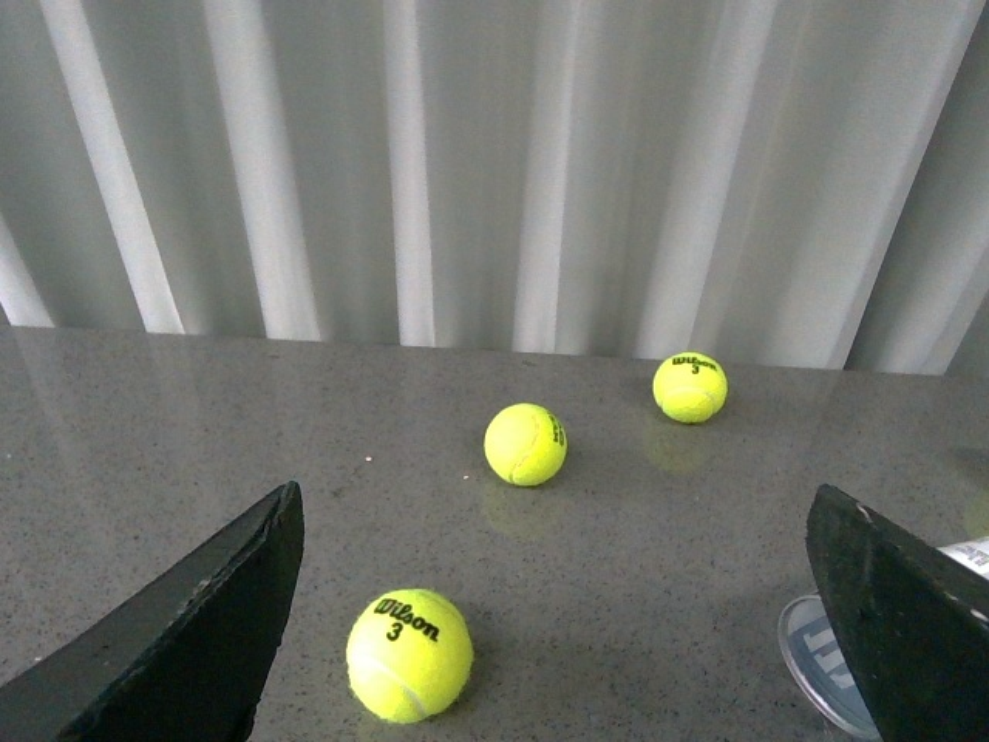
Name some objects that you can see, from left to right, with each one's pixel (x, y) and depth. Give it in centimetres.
1. yellow tennis ball: [410, 651], 30.9 cm
2. yellow tennis ball: [524, 444], 47.5 cm
3. yellow tennis ball: [689, 387], 56.9 cm

